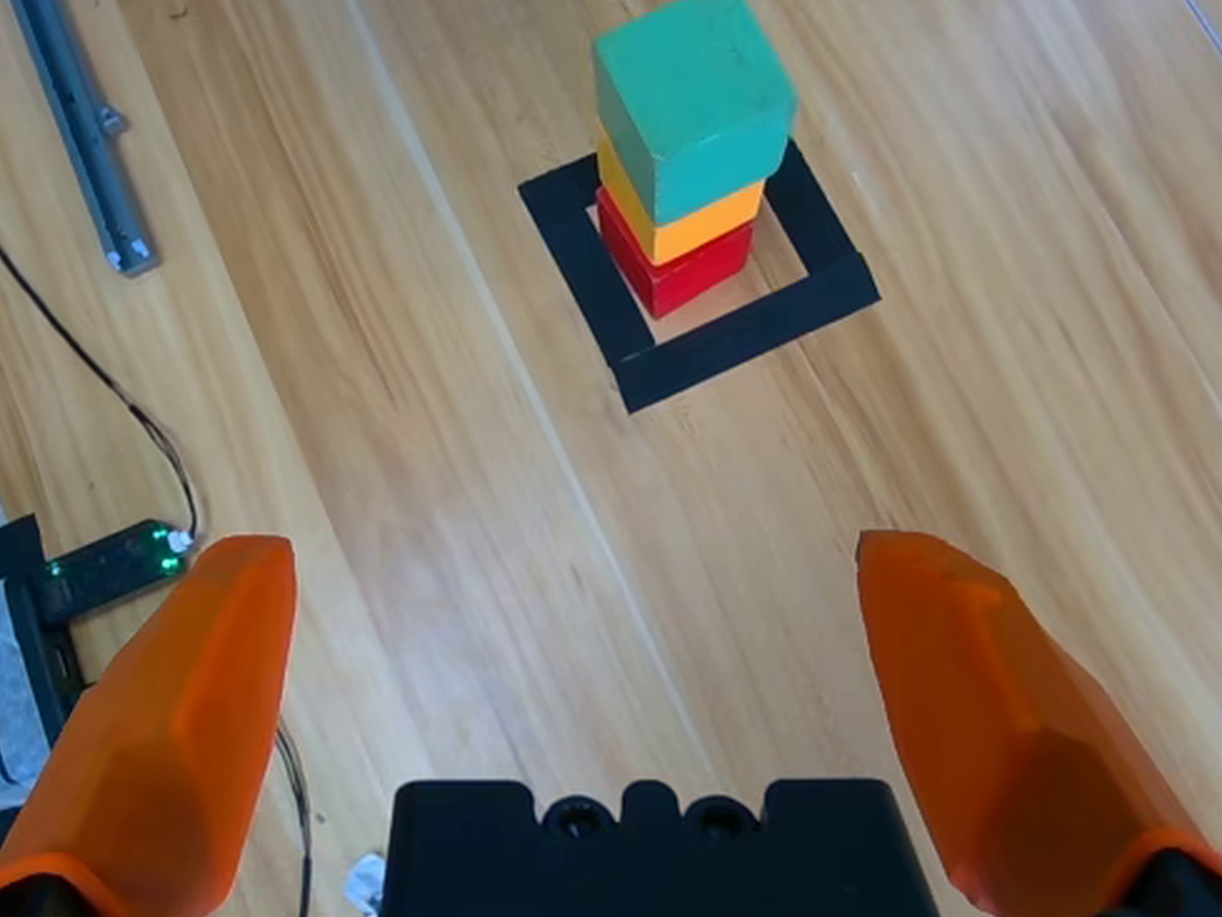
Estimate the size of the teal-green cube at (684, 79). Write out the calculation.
Physical size ≈ 5.3 cm
Edges: (652, 11), (737, 189)
Size in the image = √((737 − 652)² + (189 − 11)²) = 197 px
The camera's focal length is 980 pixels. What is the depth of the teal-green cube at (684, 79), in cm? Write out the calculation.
Depth = focal length × physical size ÷ size in the image = 980 × 5.3 ÷ 197 = 26.4 cm
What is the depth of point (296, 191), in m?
0.392
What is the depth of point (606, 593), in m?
0.357
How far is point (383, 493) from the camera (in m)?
0.371
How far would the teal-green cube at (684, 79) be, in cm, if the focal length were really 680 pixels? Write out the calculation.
Depth = focal length × physical size ÷ size in the image = 680 × 5.3 ÷ 197 = 18.3 cm
